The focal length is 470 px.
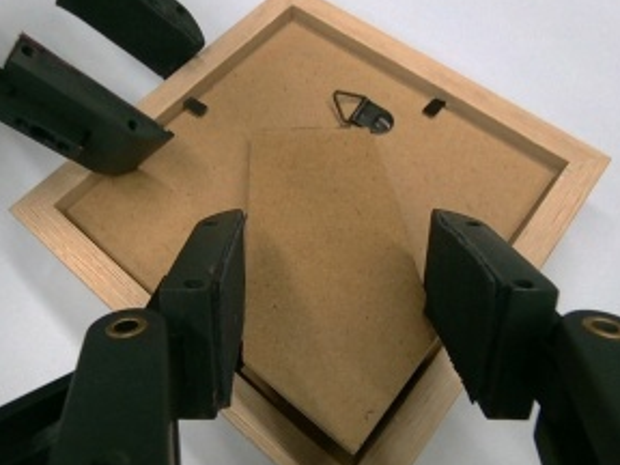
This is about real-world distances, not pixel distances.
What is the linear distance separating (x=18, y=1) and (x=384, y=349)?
215mm

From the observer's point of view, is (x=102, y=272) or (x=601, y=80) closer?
(x=102, y=272)

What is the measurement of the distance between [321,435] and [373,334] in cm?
2.8

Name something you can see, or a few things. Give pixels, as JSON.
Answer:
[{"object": "small metal hanger ring", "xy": [362, 108]}]

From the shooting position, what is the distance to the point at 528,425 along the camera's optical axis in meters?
0.133

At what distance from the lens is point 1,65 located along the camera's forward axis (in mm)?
182

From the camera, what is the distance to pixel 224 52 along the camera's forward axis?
0.150 metres

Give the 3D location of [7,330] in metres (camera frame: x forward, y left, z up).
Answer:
(0.140, 0.093, -0.030)

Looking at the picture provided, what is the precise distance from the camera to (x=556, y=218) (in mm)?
125

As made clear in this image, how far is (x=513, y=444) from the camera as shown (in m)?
0.130

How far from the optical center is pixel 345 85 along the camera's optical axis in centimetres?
15.0

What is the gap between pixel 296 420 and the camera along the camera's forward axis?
10.1 centimetres

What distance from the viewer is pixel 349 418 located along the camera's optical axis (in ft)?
0.273

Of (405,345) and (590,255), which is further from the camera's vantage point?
(590,255)

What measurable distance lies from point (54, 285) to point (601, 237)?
7.09 inches

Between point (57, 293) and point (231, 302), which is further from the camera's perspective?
point (57, 293)

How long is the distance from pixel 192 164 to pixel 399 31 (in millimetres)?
115

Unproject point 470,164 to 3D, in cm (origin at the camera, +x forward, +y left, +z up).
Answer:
(13.7, -4.6, 2.0)
